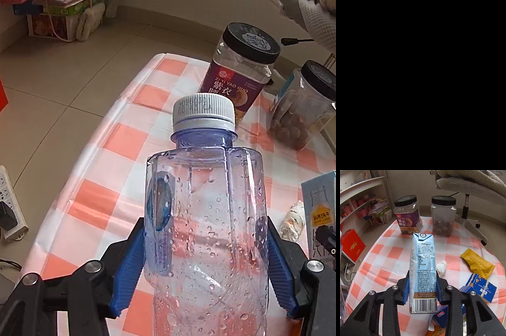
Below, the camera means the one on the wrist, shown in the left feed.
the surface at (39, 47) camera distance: 882 mm.
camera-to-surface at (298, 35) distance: 905 mm.
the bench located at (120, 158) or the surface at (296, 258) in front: The surface at (296, 258).
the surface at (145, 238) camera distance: 99 mm.
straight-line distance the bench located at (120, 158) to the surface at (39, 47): 991 mm.
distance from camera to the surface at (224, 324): 75 mm.
